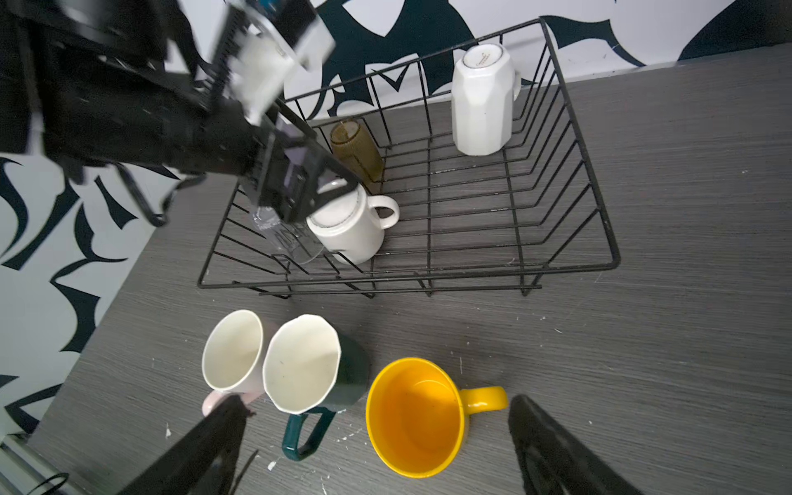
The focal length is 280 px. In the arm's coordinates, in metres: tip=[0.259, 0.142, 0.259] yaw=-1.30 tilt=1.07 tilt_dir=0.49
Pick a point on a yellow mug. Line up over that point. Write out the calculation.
Yellow mug: pixel (419, 409)
Where the gripper would land: (461, 424)
Error right in the image ≈ -0.043 m
Error up in the image ≈ 0.014 m
Image right, in the arm's axes = (cos(yaw), sin(yaw)) = (cos(-1.30), sin(-1.30)) = (0.267, -0.964)
Image up, in the arm's axes = (-sin(yaw), cos(yaw)) = (0.964, 0.267)
Move = error right * image right + error up * image up = -0.043 * (0.267, -0.964) + 0.014 * (0.964, 0.267) = (0.002, 0.045) m
Target = tip + move = (0.259, 0.142) + (0.002, 0.045) = (0.261, 0.187) m
Length of the move = sqrt(0.002^2 + 0.045^2) = 0.045 m
Lined up already (within 0.02 m)? 0.045 >= 0.02, so no
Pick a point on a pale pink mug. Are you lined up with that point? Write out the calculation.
Pale pink mug: pixel (237, 342)
Where the gripper would land: (461, 424)
Error right in the image ≈ -0.250 m
Error up in the image ≈ 0.085 m
Image right, in the arm's axes = (cos(yaw), sin(yaw)) = (cos(-1.30), sin(-1.30)) = (0.267, -0.964)
Image up, in the arm's axes = (-sin(yaw), cos(yaw)) = (0.964, 0.267)
Move = error right * image right + error up * image up = -0.250 * (0.267, -0.964) + 0.085 * (0.964, 0.267) = (0.015, 0.264) m
Target = tip + move = (0.259, 0.142) + (0.015, 0.264) = (0.274, 0.406) m
Length of the move = sqrt(0.015^2 + 0.264^2) = 0.264 m
Lined up (within 0.02 m)? 0.264 >= 0.02, so no
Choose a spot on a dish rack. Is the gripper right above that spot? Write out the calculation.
Dish rack: pixel (496, 225)
Where the gripper would land: (461, 424)
Error right in the image ≈ 0.083 m
Error up in the image ≈ 0.219 m
Image right, in the arm's axes = (cos(yaw), sin(yaw)) = (cos(-1.30), sin(-1.30)) = (0.267, -0.964)
Image up, in the arm's axes = (-sin(yaw), cos(yaw)) = (0.964, 0.267)
Move = error right * image right + error up * image up = 0.083 * (0.267, -0.964) + 0.219 * (0.964, 0.267) = (0.233, -0.022) m
Target = tip + move = (0.259, 0.142) + (0.233, -0.022) = (0.492, 0.120) m
Length of the move = sqrt(0.233^2 + (-0.022)^2) = 0.234 m
Lined up (within 0.02 m)? 0.234 >= 0.02, so no
